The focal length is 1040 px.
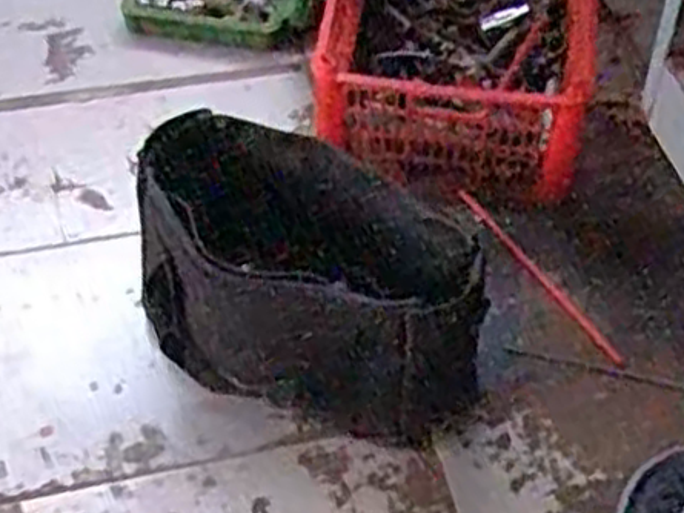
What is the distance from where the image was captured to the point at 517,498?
892mm

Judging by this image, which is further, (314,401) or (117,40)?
(117,40)

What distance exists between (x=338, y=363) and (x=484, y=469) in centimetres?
16.3

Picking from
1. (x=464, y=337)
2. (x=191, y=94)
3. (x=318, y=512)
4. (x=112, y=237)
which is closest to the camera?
(x=318, y=512)

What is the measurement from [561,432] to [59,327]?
0.487 m

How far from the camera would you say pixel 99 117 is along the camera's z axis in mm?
1196

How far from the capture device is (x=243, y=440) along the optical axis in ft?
3.034

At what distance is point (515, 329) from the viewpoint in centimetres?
99.9

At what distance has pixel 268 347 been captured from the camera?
3.155 ft

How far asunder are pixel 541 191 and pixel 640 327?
0.597 feet

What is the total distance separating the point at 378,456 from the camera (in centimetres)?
92.6

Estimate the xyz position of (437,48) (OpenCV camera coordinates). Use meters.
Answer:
(0.120, -0.263, 1.296)

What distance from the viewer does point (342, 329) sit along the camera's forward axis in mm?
969

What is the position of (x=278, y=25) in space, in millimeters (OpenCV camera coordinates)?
(-78, -288, 1288)

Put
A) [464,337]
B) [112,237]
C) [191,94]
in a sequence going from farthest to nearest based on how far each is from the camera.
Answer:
[191,94], [112,237], [464,337]

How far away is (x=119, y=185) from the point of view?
1.126 meters

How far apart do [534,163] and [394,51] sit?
26.0 centimetres

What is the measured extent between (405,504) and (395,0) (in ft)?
2.098

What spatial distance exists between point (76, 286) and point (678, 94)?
0.599 metres

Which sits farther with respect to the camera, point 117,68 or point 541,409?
point 117,68

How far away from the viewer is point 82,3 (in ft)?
4.359

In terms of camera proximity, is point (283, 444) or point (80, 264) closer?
point (283, 444)

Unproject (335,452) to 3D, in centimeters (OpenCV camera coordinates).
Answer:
(-0.5, 17.3, 92.4)
